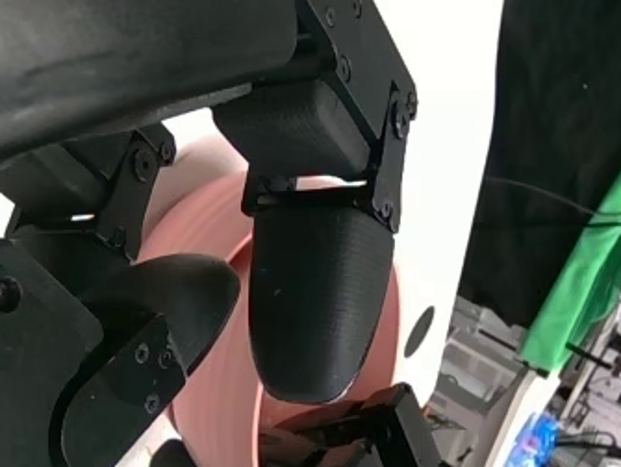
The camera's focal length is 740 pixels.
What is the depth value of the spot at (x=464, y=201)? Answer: About 27.8 inches.
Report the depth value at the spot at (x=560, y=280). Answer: About 42.4 inches.
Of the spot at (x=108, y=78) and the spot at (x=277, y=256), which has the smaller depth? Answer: The spot at (x=108, y=78).
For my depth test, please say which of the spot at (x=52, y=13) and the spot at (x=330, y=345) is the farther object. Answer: The spot at (x=330, y=345).
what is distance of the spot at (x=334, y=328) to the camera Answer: About 5.1 inches.
